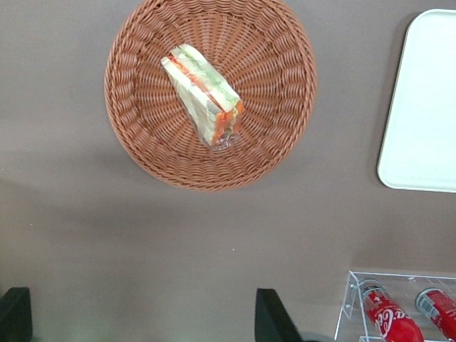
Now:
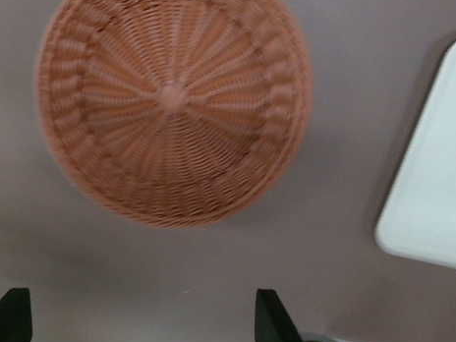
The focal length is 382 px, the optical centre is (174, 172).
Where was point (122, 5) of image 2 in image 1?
[163, 23]
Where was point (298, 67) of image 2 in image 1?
[304, 52]
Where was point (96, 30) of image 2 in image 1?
[144, 44]
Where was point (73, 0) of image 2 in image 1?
[131, 22]
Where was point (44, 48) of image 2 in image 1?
[111, 60]
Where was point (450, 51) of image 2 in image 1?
[410, 28]
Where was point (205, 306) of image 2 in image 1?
[250, 259]
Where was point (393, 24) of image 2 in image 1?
[366, 13]
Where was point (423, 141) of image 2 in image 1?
[401, 97]
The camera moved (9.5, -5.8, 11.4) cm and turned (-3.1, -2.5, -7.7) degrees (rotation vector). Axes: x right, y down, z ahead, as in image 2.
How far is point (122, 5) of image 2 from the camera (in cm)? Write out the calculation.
In image 1: (163, 23)
Lens distortion: small
Corrected for the turn = (163, 23) rotated by (3.1, 2.5, 7.7) degrees = (202, 0)
Disparity in x = 202 - 122 = 80 px
Pixels from centre = 202 - 174 = 28 px
Depth = (focal length · move right - pixels from centre · move ahead) / disparity = (382 · 9.5 - 28 · 11.4) / 80 = (3629 - 319.2) / 80 = 3309.8 / 80 = 41.4 cm
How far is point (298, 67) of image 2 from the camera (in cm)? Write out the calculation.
In image 1: (304, 52)
Lens distortion: small
Corrected for the turn = (304, 52) rotated by (3.1, 2.5, 7.7) degrees = (342, 47)
Disparity in x = 342 - 298 = 44 px
Pixels from centre = 342 - 174 = 168 px
Depth = (focal length · move right - pixels from centre · move ahead) / disparity = (382 · 9.5 - 168 · 11.4) / 44 = (3629 - 1915.2) / 44 = 1713.8 / 44 = 38.9 cm
